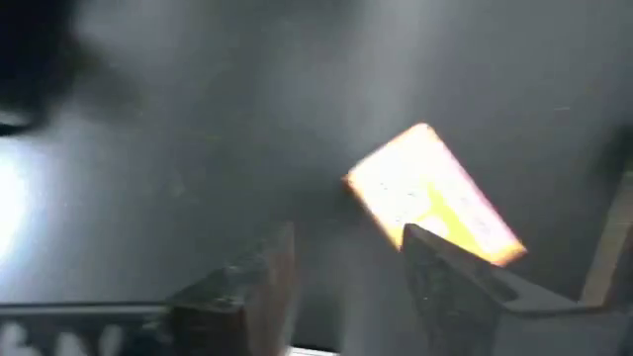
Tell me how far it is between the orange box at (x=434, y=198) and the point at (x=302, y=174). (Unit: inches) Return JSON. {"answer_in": 5.6}
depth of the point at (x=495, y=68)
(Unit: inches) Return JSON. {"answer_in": 10.1}
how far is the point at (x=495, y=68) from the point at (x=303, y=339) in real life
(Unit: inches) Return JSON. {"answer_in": 10.8}
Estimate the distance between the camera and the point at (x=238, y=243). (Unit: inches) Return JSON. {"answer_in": 10.6}
